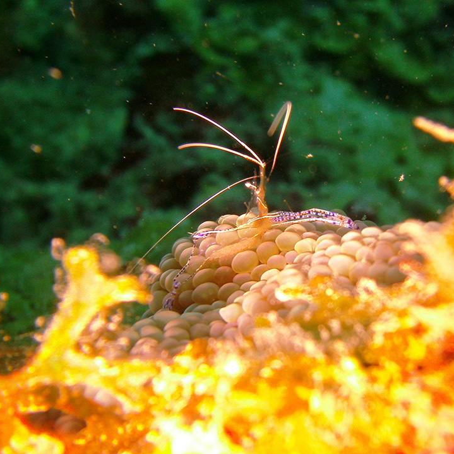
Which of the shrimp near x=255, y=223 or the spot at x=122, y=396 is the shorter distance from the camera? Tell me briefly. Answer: That would be the spot at x=122, y=396.
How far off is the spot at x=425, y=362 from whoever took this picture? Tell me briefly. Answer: That's 2.1 in.
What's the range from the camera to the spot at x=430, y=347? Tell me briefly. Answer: Its depth is about 2.1 in.
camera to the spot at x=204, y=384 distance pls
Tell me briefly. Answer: Close to 2.3 in.
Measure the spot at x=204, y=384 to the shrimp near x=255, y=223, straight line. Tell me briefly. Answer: Roughly 1.7 in.
